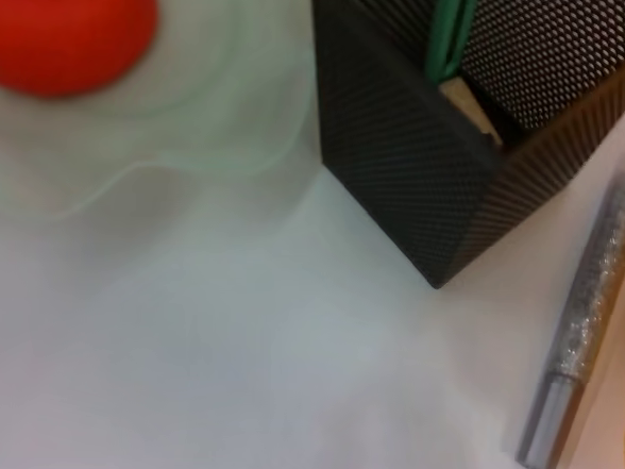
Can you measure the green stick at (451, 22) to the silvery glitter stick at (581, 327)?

Around 11.7cm

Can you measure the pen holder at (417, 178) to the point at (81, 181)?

Around 14.7cm

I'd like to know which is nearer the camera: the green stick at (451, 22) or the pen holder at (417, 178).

The pen holder

